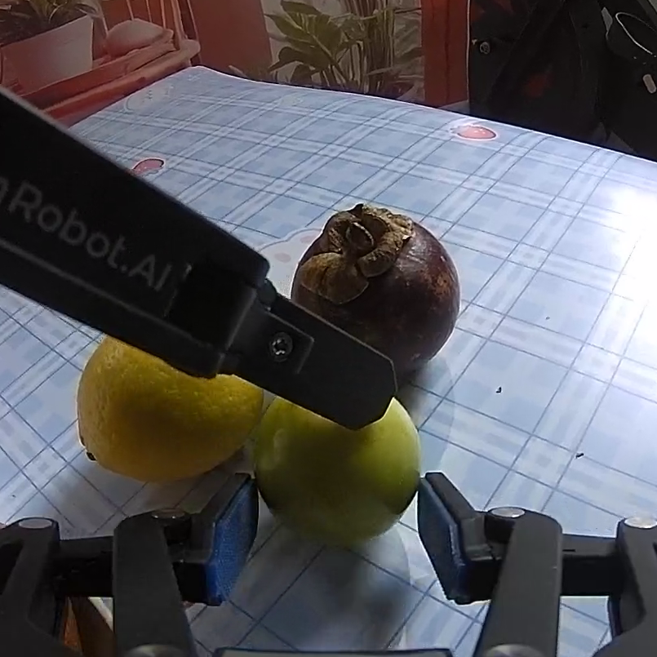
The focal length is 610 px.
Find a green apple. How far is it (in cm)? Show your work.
Location: (339, 483)
Endpoints: (254, 471), (418, 473)
Apparent span = √((418 - 254)² + (473 - 471)²) = 164 px
True span ≈ 3.8 cm
Depth = focal length · true span / apparent span = 610 · 3.8 / 164 = 14.1 cm
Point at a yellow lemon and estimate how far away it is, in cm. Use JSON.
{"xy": [154, 421], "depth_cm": 17.4}
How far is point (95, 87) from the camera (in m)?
0.82
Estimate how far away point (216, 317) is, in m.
0.08
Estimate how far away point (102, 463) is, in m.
0.19
